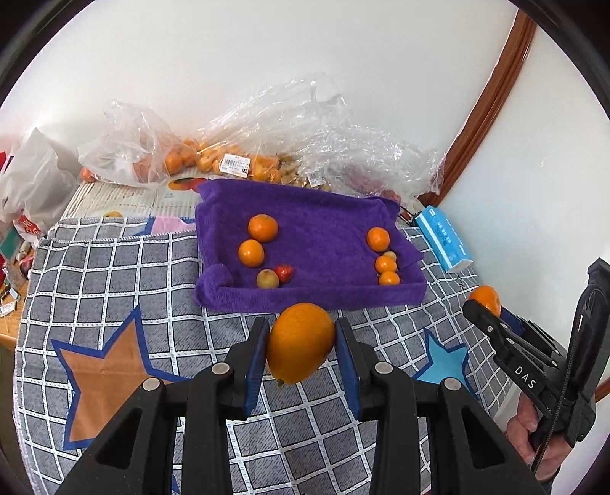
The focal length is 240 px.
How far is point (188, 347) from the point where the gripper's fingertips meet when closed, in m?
0.141

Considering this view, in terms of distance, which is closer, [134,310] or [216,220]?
[134,310]

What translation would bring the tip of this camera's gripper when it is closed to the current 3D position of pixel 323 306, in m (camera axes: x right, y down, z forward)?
(0.029, 0.016, 0.152)

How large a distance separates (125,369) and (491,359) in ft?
1.910

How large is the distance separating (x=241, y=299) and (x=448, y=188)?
74.1 cm

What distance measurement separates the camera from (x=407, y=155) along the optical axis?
341 millimetres

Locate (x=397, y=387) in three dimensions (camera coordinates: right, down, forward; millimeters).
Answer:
(31, 40, 63)

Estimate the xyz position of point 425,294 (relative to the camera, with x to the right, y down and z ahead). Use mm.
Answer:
(225, 54, 375)

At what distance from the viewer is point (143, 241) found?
0.854 ft

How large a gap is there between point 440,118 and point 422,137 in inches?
3.51

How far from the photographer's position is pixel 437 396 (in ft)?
0.201

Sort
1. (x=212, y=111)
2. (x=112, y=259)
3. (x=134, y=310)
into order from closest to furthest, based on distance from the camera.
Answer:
(x=134, y=310)
(x=112, y=259)
(x=212, y=111)

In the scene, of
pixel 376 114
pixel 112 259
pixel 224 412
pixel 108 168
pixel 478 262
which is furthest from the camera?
pixel 478 262

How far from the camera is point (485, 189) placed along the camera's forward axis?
1.685ft

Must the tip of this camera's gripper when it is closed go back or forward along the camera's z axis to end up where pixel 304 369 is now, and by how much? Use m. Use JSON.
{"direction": "back", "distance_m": 0.030}

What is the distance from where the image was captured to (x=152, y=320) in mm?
208

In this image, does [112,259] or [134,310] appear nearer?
[134,310]

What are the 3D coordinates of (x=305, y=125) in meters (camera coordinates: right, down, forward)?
(0.012, -0.274, 0.404)

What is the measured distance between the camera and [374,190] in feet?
1.583

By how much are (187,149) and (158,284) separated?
28.5 cm

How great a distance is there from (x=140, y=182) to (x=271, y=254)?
0.813 ft

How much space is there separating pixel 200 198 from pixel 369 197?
0.334m

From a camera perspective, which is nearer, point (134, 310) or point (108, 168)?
point (134, 310)

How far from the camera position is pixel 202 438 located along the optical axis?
44mm

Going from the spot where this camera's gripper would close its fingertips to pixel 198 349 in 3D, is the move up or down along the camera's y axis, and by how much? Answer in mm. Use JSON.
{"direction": "down", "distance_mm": 50}

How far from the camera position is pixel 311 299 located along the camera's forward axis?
0.267 metres

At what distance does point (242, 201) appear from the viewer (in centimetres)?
34.8
